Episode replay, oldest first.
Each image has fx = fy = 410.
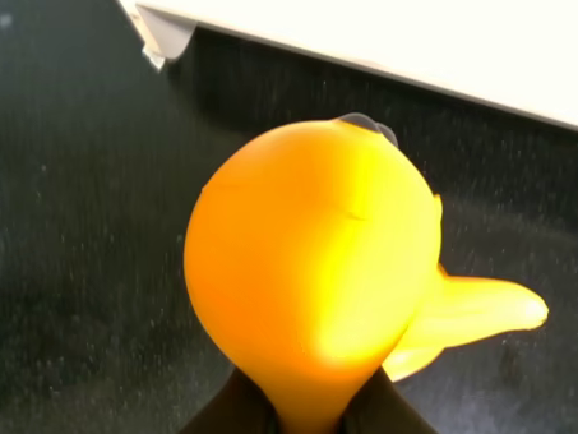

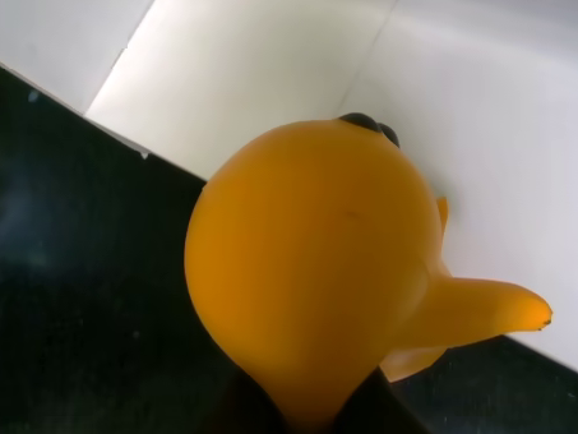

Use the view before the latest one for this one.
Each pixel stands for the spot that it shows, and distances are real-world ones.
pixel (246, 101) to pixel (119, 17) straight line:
6 in
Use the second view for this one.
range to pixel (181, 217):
14 in
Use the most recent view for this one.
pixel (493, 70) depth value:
8 in
